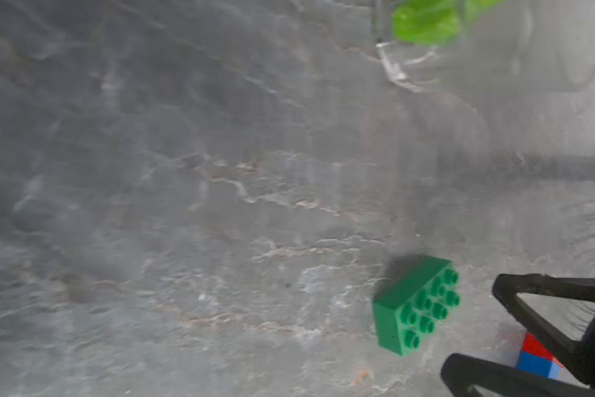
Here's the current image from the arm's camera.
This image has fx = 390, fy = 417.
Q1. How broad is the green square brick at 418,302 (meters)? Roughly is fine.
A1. About 0.04 m

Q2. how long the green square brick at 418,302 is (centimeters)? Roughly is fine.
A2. About 7 cm

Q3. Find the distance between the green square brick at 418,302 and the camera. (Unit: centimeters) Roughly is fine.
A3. About 24 cm

